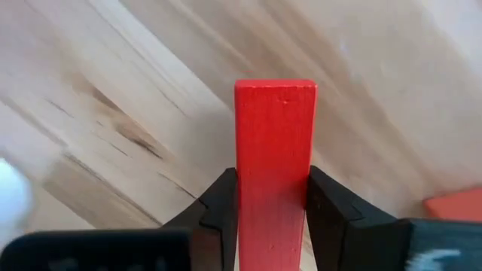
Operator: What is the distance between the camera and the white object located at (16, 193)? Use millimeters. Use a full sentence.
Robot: The z-distance from the camera to the white object located at (16, 193) is 160 mm.
